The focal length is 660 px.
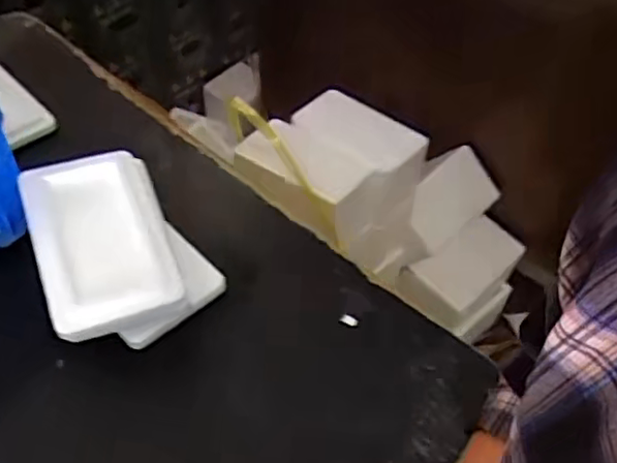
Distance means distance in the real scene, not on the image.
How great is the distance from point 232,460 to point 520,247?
1.029m

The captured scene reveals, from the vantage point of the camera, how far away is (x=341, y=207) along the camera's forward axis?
3.614ft

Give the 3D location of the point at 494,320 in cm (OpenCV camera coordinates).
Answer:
(43.8, 21.1, 154.4)

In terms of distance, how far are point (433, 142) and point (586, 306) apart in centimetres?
116.1

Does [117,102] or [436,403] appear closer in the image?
[436,403]

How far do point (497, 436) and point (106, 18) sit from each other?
4.548 feet

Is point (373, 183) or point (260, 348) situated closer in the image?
point (260, 348)

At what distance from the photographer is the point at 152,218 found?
70.9 cm

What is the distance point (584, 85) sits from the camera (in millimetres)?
1349

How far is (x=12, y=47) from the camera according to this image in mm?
923

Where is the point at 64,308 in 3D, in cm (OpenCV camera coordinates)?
(-22.8, 7.2, 61.5)

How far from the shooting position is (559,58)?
1312 mm

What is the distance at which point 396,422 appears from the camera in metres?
0.651

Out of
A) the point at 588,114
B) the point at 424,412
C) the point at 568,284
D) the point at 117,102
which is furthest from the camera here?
the point at 588,114

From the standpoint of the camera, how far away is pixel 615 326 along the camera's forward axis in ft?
0.794

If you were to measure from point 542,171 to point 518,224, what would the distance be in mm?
131

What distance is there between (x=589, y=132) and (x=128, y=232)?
43.20 inches

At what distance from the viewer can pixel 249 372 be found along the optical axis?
674mm

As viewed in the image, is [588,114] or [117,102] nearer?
[117,102]

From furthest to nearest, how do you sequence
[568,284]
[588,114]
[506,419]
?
[588,114] > [506,419] > [568,284]

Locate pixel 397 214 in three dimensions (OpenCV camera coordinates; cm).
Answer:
(16.4, -3.1, 121.1)

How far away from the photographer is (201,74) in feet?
5.979

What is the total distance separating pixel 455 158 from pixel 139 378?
3.100 feet
